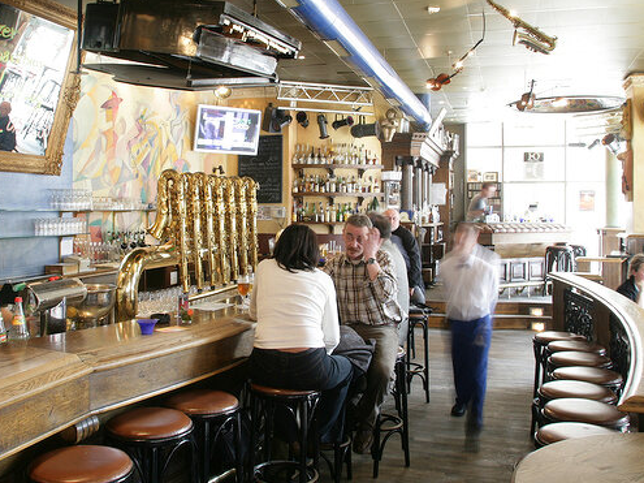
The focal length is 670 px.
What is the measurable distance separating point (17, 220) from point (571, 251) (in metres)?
8.55

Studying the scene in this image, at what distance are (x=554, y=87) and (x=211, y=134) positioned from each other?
630cm

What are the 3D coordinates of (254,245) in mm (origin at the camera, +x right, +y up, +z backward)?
(-629, -26, -6087)

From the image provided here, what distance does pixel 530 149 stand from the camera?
59.2 ft

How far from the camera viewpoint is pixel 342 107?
1098 centimetres

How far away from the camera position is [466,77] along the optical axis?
35.7 ft

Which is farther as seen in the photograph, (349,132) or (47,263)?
(349,132)

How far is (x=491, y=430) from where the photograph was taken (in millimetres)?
5405

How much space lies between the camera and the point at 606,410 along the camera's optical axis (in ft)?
11.3

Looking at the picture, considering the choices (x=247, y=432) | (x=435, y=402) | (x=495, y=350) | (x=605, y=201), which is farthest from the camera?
(x=605, y=201)

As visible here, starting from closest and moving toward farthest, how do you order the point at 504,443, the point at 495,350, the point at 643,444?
the point at 643,444 < the point at 504,443 < the point at 495,350

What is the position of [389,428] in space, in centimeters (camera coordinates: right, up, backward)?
(49, -140, -514)

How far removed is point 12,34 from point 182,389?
11.6ft

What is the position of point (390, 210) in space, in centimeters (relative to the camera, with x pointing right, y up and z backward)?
(87, 42, -876)

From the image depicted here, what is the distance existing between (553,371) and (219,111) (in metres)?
6.05

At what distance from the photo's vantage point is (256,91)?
10.7m

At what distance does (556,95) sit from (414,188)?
3.07 m

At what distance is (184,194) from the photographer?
15.4 ft

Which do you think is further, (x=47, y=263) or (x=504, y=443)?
(x=47, y=263)

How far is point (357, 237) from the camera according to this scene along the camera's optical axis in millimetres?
4821

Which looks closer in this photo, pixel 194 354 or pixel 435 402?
pixel 194 354

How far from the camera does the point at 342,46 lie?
5.92 m

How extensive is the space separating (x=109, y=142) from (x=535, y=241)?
699 centimetres
